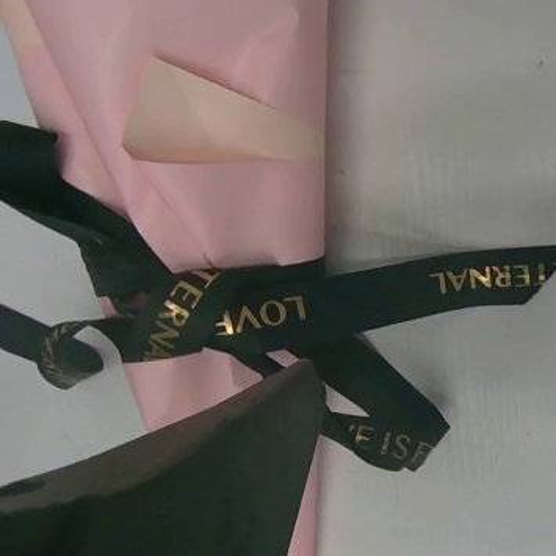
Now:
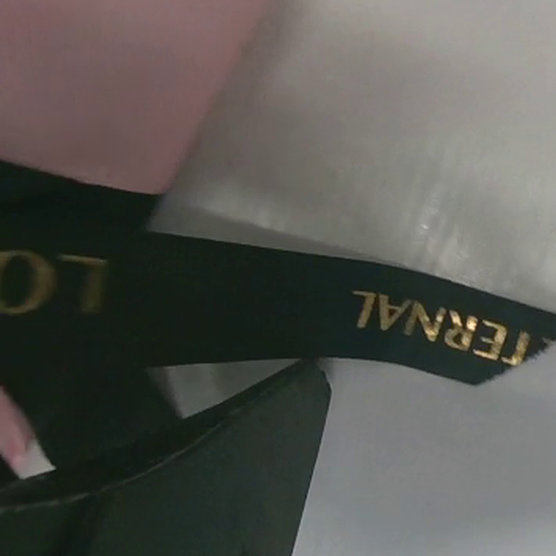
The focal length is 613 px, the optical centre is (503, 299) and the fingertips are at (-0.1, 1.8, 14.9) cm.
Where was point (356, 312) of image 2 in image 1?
[437, 285]
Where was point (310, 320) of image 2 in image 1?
[416, 296]
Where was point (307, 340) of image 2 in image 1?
[420, 307]
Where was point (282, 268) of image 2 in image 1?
[389, 274]
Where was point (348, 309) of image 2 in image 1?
[432, 285]
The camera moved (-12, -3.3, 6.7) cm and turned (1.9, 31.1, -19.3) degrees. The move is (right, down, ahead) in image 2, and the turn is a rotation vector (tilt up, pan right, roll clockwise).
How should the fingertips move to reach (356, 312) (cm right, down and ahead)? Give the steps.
Match in image 1: (437, 285)
Lens distortion: small
With the camera's turn undone = (437, 285) rotated by (-1.9, -31.1, 19.3) degrees = (53, 212)
Shift in x = 53 - 356 = -303 px
Pixels from centre = 53 - 503 = -450 px
Depth = (focal length · move right - pixels from centre · move ahead) / shift = (613 · (-12) - (-450) · 6.7) / (-303) = (-7356 - (-3015)) / (-303) = -4341 / (-303) = 14.3 cm
Right of the camera = (x - centre x) · depth / focal length = (356 - 503) · 14.3 / 613 = -3.4 cm
Down from the camera = (y - centre y) · depth / focal length = (312 - 299) · 14.3 / 613 = 0.3 cm
From the fingertips = (right, down, depth) - fingertips = (-3.4, 0.3, 14.3) - (-0.1, 1.8, 14.9) = (-3.3, -1.5, -0.6) cm
Between the fingers? maybe
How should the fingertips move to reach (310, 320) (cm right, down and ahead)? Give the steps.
Match in image 1: (416, 296)
Lens distortion: small
With the camera's turn undone = (416, 296) rotated by (-1.9, -31.1, 19.3) degrees = (16, 215)
Shift in x = 16 - 310 = -294 px
Pixels from centre = 16 - 503 = -487 px
Depth = (focal length · move right - pixels from centre · move ahead) / shift = (613 · (-12) - (-487) · 6.7) / (-294) = (-7356 - (-3262.9)) / (-294) = -4093.1 / (-294) = 13.9 cm
Right of the camera = (x - centre x) · depth / focal length = (310 - 503) · 13.9 / 613 = -4.4 cm
Down from the camera = (y - centre y) · depth / focal length = (320 - 299) · 13.9 / 613 = 0.5 cm
From the fingertips = (right, down, depth) - fingertips = (-4.4, 0.5, 13.9) - (-0.1, 1.8, 14.9) = (-4.3, -1.3, -1.0) cm
Between the fingers? maybe
